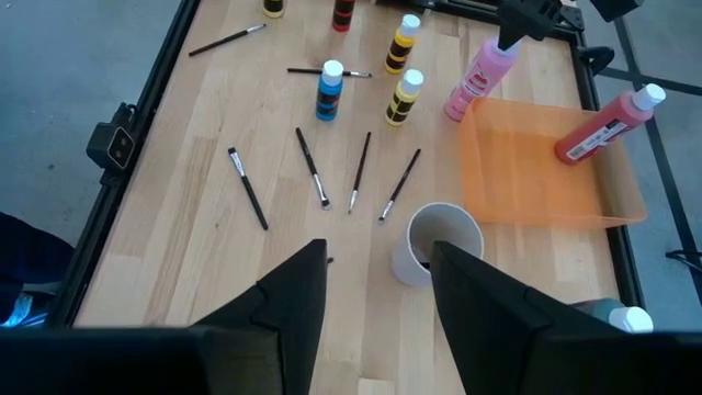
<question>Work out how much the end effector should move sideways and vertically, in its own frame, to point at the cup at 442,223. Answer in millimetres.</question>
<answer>Go 99 millimetres to the right and 123 millimetres down.</answer>
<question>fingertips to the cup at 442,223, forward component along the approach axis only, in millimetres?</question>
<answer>287 millimetres from the fingertips.</answer>
